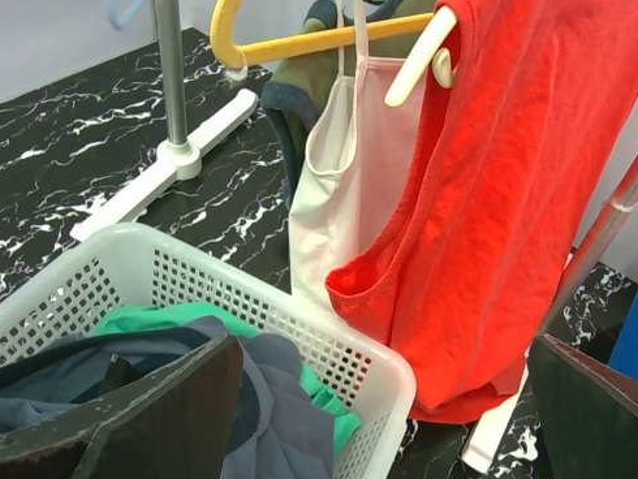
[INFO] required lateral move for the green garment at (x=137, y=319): left
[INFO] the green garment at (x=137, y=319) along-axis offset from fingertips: 0.200m
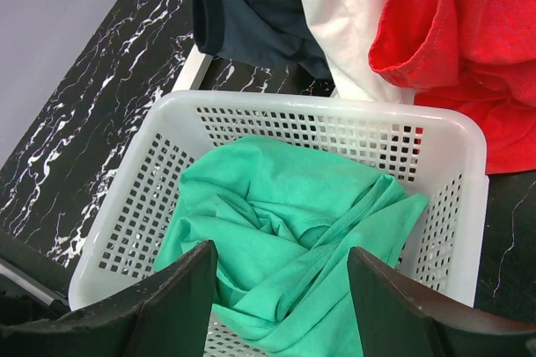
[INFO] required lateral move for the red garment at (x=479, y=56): right
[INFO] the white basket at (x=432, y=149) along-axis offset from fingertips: 0.168m
